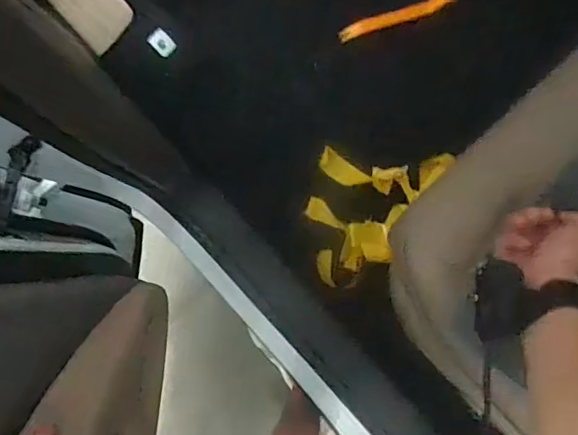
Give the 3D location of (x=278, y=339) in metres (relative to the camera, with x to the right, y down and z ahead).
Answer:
(-0.019, 0.221, 0.956)

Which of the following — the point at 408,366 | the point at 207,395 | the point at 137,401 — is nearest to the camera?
the point at 137,401

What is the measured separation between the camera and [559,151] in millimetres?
546

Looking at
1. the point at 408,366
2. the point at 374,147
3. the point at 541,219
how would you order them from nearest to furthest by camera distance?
the point at 541,219
the point at 408,366
the point at 374,147

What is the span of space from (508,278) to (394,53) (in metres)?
0.613

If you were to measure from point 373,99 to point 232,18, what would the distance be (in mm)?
288

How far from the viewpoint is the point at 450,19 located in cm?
94.2

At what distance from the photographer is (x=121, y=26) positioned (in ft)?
3.198

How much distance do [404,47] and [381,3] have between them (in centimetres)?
9.0

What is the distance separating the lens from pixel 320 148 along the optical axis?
3.123 feet

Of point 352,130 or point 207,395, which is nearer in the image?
point 352,130

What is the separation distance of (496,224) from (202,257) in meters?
0.544

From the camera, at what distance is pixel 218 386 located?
132.6 centimetres

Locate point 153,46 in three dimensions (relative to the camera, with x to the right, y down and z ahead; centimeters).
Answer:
(-24.8, -31.0, 96.1)

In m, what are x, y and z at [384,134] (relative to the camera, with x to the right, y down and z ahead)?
(0.169, -0.146, 0.946)

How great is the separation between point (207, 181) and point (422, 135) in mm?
382

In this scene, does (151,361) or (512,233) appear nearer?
(512,233)

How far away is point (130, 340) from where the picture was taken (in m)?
0.677

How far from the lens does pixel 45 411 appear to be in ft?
1.822

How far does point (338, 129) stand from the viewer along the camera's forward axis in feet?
3.133

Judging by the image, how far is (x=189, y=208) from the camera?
93.0 centimetres

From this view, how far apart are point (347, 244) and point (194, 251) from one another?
0.275m

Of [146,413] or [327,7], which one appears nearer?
[146,413]
